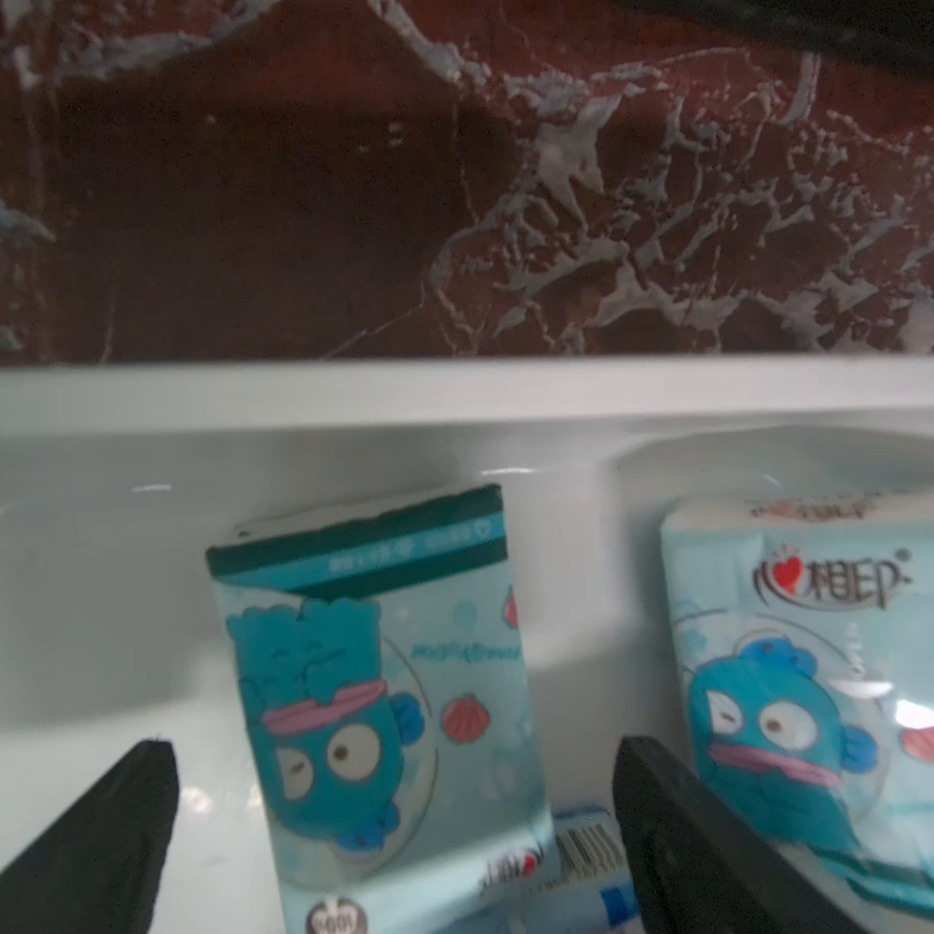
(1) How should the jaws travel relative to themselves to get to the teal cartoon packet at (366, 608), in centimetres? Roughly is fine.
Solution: left 0cm; up 3cm; forward 1cm
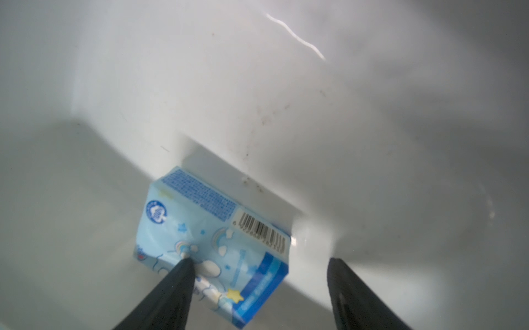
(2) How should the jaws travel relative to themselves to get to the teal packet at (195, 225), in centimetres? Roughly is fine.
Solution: left 3cm; up 3cm; back 0cm
